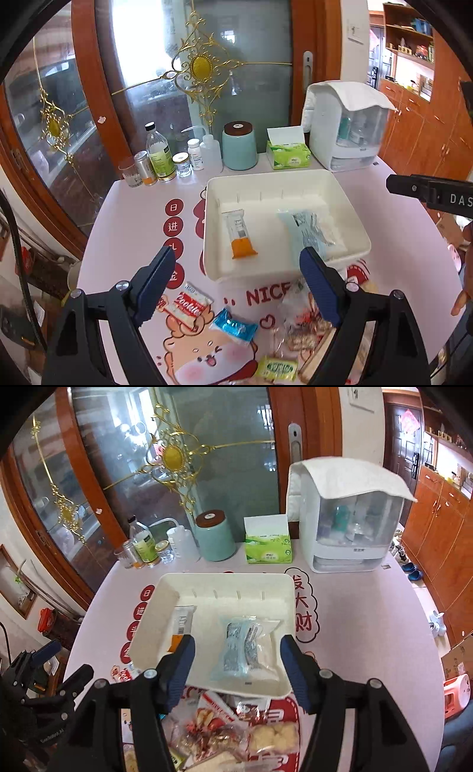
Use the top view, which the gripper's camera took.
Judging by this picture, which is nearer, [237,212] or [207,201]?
[207,201]

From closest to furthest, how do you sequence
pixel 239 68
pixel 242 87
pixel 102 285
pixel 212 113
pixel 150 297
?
pixel 150 297
pixel 102 285
pixel 239 68
pixel 242 87
pixel 212 113

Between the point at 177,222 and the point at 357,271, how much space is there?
451 millimetres

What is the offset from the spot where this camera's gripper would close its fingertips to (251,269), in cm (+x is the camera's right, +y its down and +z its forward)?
(3.3, 10.4, 21.6)

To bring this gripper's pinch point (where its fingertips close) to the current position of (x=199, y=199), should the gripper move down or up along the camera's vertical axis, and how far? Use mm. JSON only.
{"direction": "up", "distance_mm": 38}

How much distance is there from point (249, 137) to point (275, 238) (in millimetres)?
294

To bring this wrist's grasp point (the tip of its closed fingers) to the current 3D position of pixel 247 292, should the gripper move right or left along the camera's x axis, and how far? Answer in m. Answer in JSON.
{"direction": "right", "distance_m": 0.023}

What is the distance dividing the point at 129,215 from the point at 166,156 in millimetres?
212

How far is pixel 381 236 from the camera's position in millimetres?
359

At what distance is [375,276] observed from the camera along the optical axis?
0.29 metres

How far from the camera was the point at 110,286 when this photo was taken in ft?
1.06

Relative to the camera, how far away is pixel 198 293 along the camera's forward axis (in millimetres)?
308

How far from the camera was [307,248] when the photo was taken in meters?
0.10

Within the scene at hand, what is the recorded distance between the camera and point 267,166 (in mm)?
582

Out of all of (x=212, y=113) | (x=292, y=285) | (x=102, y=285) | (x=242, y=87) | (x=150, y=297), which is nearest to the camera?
(x=150, y=297)

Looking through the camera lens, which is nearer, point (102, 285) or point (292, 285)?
point (292, 285)

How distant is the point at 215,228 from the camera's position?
1.303 ft

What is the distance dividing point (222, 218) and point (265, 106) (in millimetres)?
404

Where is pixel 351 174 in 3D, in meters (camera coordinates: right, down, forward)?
(0.403, -0.090, 0.531)

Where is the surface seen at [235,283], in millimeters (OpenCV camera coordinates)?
(0, 141, 290)

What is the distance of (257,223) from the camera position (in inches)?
16.83

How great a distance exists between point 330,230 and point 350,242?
0.07 meters

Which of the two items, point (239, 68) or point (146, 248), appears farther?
point (239, 68)

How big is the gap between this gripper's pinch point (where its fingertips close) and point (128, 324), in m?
0.09

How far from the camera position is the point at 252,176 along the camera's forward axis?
425mm

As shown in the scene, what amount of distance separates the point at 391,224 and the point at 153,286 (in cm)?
57.6

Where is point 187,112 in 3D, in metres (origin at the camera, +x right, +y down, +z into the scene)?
(-0.154, -0.283, 0.521)
